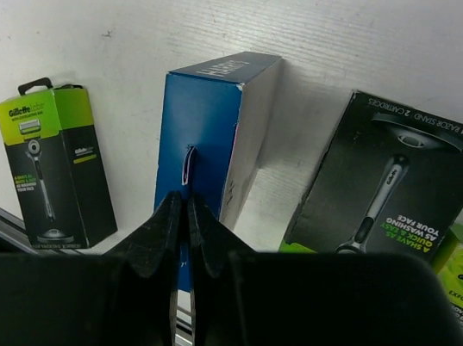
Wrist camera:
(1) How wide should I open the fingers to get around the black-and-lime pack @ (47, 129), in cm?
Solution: Something like 10.8 centimeters.
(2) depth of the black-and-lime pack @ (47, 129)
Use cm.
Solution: That's 37.6 centimeters.
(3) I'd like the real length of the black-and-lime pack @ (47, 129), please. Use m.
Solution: Probably 0.201 meters.
